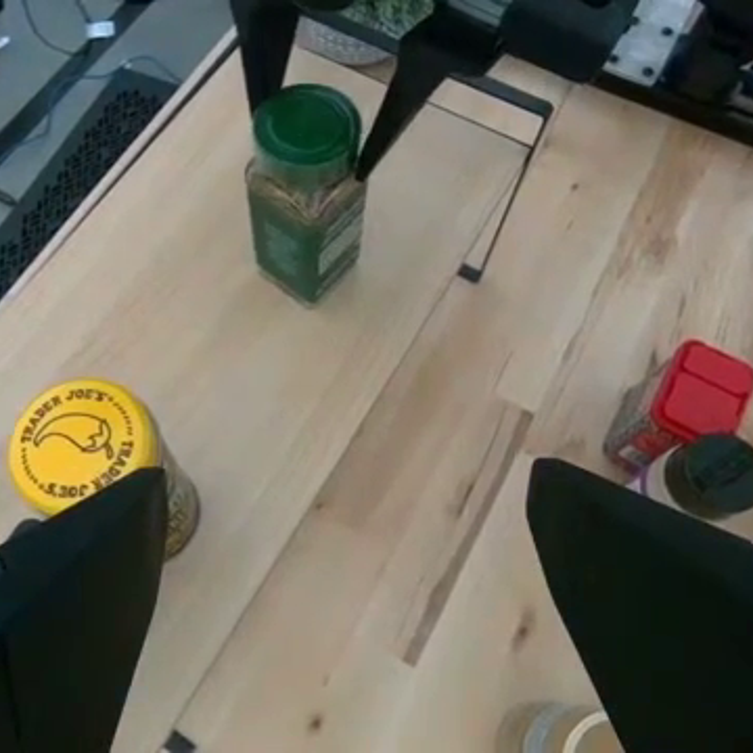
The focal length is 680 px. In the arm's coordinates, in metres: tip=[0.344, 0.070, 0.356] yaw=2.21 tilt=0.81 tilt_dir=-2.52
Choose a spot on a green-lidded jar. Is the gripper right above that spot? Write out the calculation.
Green-lidded jar: at (308, 193)
Where the gripper would land: (293, 665)
Offset right in the picture ≈ 0.000 m
Offset up in the picture ≈ 0.167 m
Picture right, in the arm's axes = (cos(yaw), sin(yaw)) = (cos(2.21), sin(2.21)) = (-0.597, 0.803)
Picture up, in the arm's axes = (-sin(yaw), cos(yaw)) = (-0.803, -0.597)
Move = offset right × picture right + offset up × picture up = 0.000 × (-0.597, 0.803) + 0.167 × (-0.803, -0.597) = (-0.134, -0.100) m
Target = tip + move = (0.344, 0.070) + (-0.134, -0.100) = (0.210, -0.030) m
Distance to move = √((-0.134)² + (-0.100)²) = 0.167 m
Lined up (within 0.02 m)? 0.167 ≥ 0.02, so no
